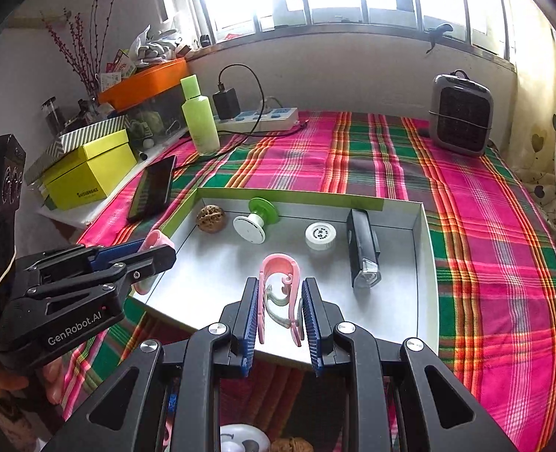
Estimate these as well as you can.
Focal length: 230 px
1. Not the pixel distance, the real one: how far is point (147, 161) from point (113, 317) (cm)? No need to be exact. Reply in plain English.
49 cm or so.
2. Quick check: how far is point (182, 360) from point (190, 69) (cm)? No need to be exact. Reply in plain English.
Around 74 cm.
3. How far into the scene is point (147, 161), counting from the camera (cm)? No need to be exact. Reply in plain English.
47 cm or so.
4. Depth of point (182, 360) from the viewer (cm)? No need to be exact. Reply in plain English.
Somewhere near 6 cm.
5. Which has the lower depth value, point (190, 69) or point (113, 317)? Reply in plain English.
Closer: point (113, 317)
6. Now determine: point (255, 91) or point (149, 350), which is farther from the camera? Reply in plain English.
Looks like point (255, 91).
